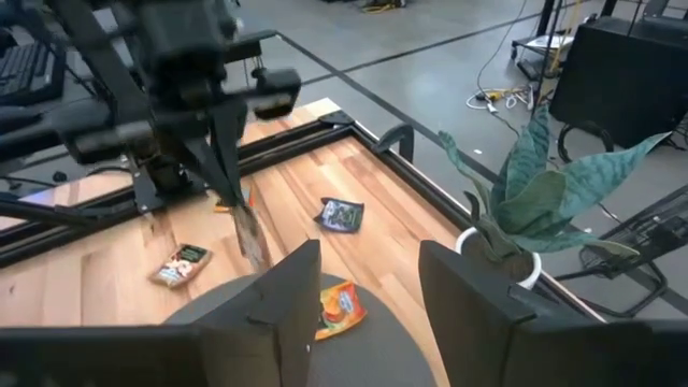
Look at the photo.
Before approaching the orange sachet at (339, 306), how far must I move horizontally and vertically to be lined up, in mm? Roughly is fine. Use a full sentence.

For a straight-on approach to the orange sachet at (339, 306), shift the end effector 13 millimetres left and 230 millimetres down.

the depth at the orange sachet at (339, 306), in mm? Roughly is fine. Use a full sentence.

The orange sachet at (339, 306) has a depth from the camera of 440 millimetres.

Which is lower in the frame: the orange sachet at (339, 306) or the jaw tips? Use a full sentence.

In the frame, the orange sachet at (339, 306) appears lower than the jaw tips.

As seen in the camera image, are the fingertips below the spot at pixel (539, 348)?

No.

